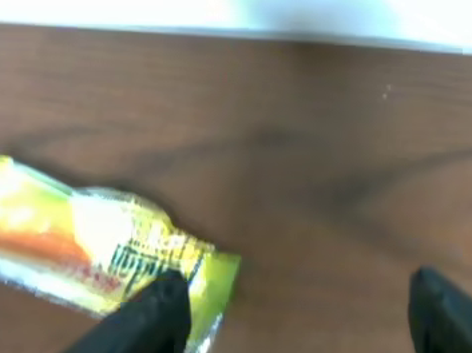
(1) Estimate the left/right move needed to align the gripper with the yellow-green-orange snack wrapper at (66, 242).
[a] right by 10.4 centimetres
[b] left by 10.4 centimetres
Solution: [b]
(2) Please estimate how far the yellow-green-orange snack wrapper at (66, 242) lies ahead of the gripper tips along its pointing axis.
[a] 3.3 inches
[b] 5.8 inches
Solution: [a]
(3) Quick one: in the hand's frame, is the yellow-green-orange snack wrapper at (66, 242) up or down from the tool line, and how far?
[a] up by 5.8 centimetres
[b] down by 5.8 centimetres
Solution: [b]
